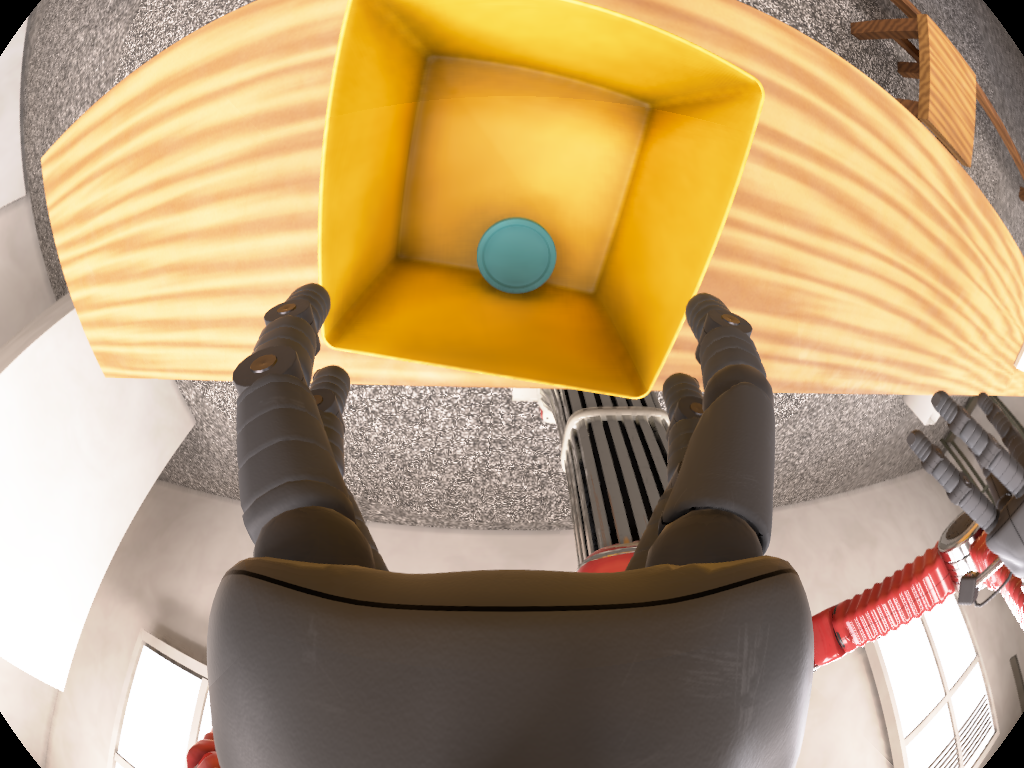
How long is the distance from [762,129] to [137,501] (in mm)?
2492

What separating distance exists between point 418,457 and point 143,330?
1.46 metres

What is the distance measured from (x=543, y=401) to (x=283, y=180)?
0.99 m

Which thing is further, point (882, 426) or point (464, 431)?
point (882, 426)

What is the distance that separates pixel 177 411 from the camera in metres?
1.48

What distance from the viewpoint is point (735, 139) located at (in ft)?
0.49

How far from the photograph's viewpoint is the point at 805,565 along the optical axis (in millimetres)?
1784

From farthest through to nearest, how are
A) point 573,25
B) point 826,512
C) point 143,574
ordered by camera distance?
point 826,512, point 143,574, point 573,25

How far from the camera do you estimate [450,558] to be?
78.31 inches

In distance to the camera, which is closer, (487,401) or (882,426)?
(487,401)

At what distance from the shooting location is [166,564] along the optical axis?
154.1cm

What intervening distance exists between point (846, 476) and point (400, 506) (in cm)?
347.0

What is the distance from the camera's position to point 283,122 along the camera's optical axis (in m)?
0.26

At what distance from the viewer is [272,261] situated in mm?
348

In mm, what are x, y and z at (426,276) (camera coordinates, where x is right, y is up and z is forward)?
(-81, 102, 330)

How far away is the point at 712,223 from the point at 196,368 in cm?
67.5

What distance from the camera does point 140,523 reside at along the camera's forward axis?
1713 millimetres

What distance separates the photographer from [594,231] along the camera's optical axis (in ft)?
1.11

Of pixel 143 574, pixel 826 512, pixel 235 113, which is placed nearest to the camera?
pixel 235 113

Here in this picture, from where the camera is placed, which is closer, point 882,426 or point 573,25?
point 573,25

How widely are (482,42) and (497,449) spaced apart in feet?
5.37

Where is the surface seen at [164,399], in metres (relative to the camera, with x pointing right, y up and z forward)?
(-1.909, -0.085, 1.369)

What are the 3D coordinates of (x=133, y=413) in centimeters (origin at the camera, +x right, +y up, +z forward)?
(-190.4, -14.8, 113.2)
